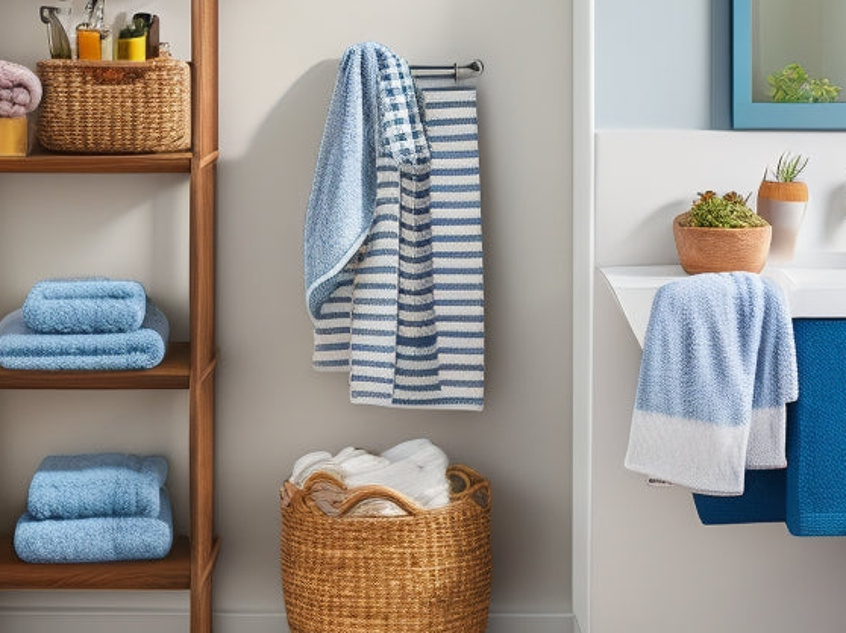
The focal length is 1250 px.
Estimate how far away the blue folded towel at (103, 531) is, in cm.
257.0
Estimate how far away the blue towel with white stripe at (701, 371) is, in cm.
214.1
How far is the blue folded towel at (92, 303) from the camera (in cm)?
253.1
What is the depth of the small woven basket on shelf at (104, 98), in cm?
252.7
